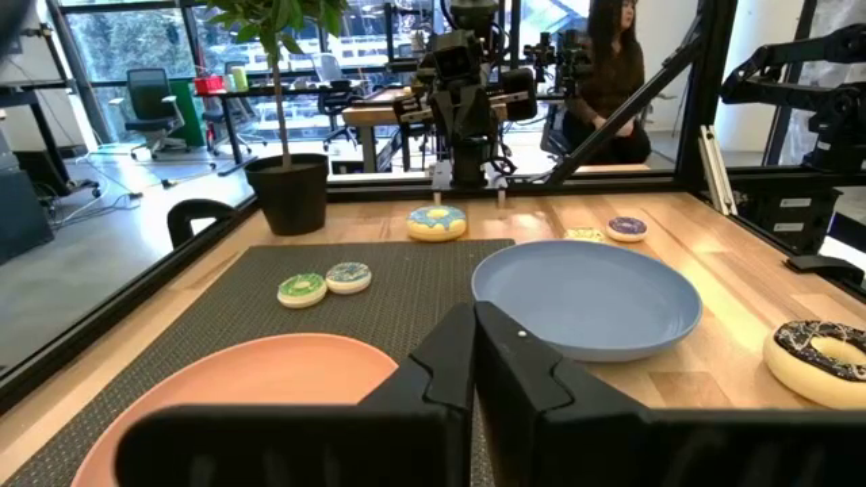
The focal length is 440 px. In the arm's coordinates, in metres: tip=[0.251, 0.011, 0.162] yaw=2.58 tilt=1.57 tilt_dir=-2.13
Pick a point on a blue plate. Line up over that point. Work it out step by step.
Blue plate: at (605, 303)
Where the gripper would land: below the image
Gap right in the image ≈ 0.135 m
Gap up in the image ≈ 0.260 m
Image right, in the arm's axes = (cos(yaw), sin(yaw)) = (cos(2.58), sin(2.58)) = (-0.846, 0.533)
Image up, in the arm's axes = (-sin(yaw), cos(yaw)) = (-0.533, -0.846)
Move = gap right · image right + gap up · image up = 0.135 · (-0.846, 0.533) + 0.260 · (-0.533, -0.846) = (-0.253, -0.148) m
Goal = tip + move = (0.251, 0.011) + (-0.253, -0.148) = (-0.002, -0.137) m
Distance to move = √((-0.253)² + (-0.148)²) = 0.293 m
Lined up before the move (within 0.02 m)? 0.293 ≥ 0.02, so no
